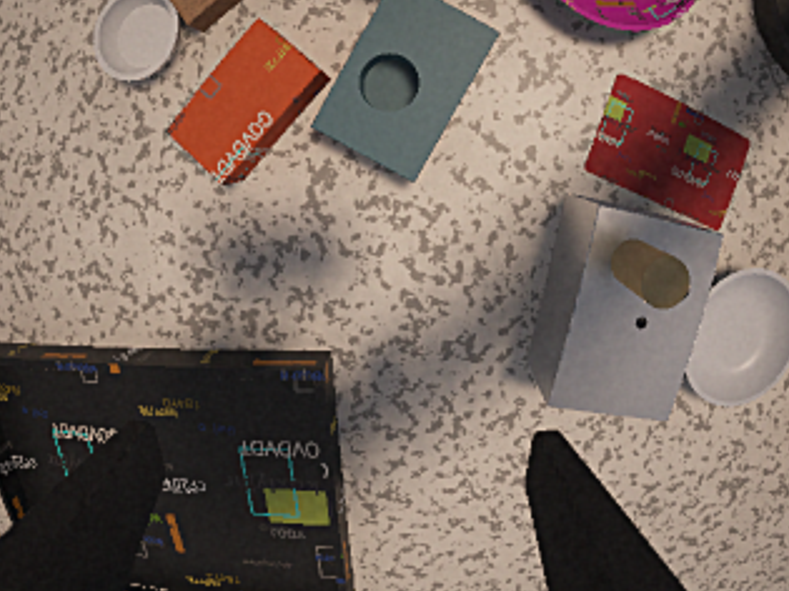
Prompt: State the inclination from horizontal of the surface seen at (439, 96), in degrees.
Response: 0

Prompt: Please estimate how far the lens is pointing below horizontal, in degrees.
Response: 74

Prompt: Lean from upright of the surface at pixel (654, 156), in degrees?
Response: 90

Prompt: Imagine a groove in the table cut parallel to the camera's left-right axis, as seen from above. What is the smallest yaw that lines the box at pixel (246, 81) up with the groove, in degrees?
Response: 47

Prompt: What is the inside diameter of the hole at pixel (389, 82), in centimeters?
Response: 3

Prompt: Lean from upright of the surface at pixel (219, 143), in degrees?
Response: 90

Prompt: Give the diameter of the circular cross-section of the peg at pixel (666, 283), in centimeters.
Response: 2

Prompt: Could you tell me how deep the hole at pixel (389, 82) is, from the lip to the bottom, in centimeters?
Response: 2

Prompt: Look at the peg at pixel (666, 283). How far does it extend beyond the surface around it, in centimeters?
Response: 3

